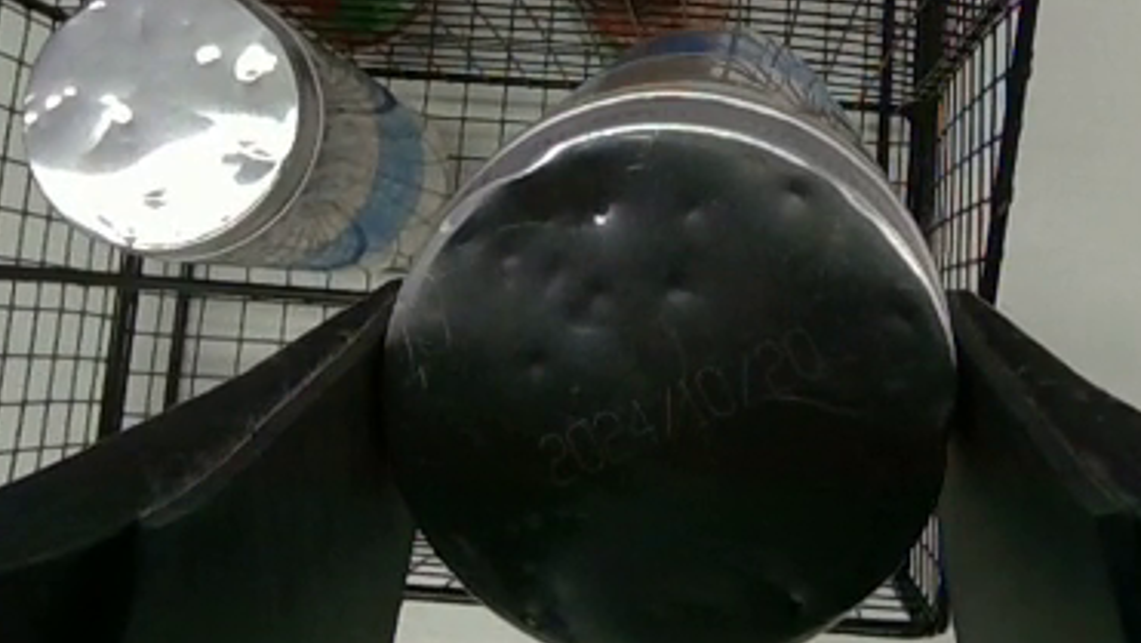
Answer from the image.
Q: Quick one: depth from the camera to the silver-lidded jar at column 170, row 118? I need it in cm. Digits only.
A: 24.2
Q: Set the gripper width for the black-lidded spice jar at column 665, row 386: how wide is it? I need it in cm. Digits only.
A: 5.9
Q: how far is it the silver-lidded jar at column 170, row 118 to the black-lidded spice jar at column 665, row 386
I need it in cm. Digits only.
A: 16.9
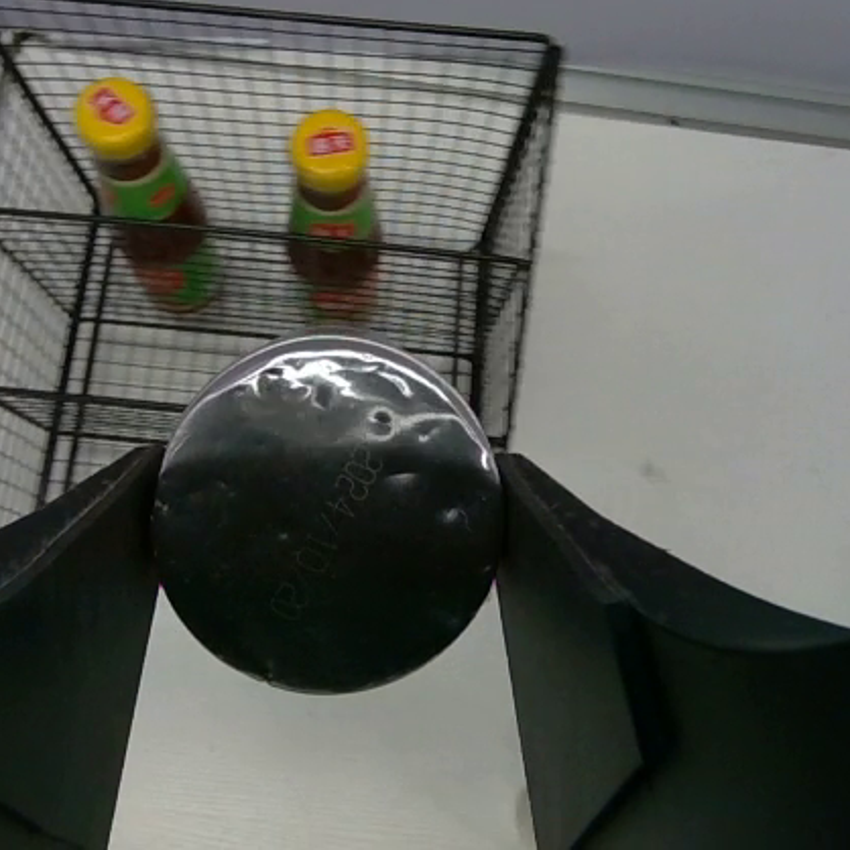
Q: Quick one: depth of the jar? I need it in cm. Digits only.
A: 12.3
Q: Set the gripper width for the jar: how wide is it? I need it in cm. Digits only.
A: 5.5
